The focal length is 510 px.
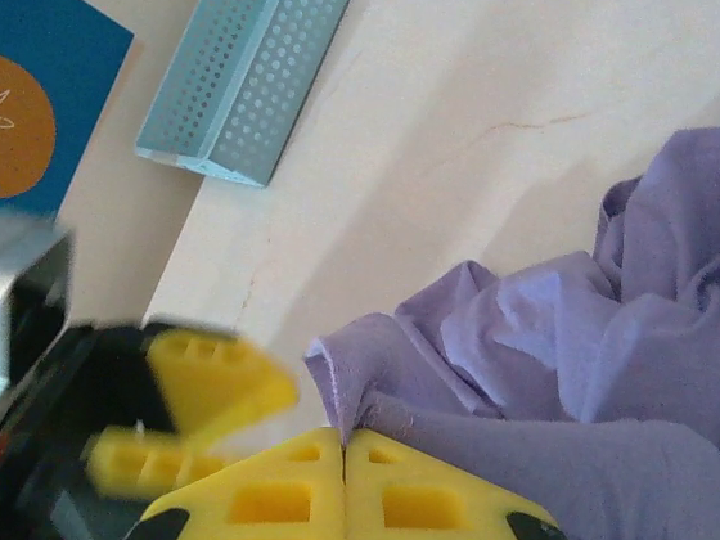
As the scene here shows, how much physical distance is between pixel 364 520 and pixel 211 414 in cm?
16.9

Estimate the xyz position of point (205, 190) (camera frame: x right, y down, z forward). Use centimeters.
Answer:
(-20.2, -10.3, 65.2)

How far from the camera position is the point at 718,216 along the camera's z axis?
0.250 m

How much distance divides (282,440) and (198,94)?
0.476 m

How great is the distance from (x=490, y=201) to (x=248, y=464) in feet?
1.061

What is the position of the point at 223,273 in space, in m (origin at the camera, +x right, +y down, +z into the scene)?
(-0.154, 0.004, 0.563)

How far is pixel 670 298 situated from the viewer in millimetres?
244

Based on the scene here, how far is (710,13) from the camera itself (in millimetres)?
310

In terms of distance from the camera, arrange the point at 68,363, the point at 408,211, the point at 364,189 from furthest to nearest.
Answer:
1. the point at 364,189
2. the point at 408,211
3. the point at 68,363

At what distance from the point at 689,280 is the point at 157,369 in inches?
9.44

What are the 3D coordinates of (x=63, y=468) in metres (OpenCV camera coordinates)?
(-0.089, 0.060, 0.146)

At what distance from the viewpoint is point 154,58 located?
0.660 meters

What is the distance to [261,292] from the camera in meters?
0.507

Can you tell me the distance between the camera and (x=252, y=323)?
1.643ft

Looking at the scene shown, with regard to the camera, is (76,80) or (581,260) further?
(76,80)

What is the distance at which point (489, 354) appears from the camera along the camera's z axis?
0.278 m

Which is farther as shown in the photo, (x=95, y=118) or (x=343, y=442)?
(x=95, y=118)

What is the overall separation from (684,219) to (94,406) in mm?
275

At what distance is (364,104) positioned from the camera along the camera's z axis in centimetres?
49.6

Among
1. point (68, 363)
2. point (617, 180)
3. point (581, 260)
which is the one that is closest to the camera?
point (68, 363)

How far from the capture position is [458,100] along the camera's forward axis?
418 millimetres

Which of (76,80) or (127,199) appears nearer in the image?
(76,80)

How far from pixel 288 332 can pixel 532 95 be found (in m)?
0.281
